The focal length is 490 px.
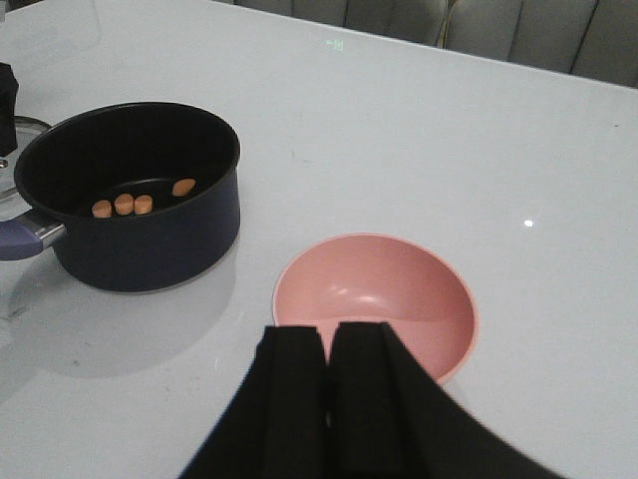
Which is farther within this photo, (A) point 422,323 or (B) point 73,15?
(B) point 73,15

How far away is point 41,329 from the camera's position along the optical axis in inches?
14.54

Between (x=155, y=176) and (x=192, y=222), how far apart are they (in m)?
0.166

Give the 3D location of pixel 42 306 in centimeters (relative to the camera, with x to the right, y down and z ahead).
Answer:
(-21.3, 6.1, 38.5)

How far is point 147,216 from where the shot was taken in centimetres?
34.0

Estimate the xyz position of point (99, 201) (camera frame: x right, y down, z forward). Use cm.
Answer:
(-20.9, -2.6, 47.6)

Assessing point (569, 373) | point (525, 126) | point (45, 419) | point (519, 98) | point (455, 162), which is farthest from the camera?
point (519, 98)

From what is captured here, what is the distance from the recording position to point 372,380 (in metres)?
0.093

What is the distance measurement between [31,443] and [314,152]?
38.5 cm

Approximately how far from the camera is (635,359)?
0.369m

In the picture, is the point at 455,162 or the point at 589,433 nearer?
the point at 589,433

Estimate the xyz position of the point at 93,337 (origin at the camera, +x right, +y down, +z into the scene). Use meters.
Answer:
(-0.165, 0.081, 0.366)

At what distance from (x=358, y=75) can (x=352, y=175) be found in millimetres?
258

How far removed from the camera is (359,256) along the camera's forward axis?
0.383 metres

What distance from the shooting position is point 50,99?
64.2cm

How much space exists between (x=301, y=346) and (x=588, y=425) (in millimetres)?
311

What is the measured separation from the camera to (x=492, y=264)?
1.442 ft

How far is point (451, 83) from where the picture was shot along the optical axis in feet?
2.363

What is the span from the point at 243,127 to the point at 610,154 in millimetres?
441

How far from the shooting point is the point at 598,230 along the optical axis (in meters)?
0.482

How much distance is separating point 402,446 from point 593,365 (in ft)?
1.148

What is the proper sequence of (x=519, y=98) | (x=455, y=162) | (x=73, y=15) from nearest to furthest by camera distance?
(x=455, y=162) → (x=519, y=98) → (x=73, y=15)

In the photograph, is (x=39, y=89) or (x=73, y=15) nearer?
(x=39, y=89)
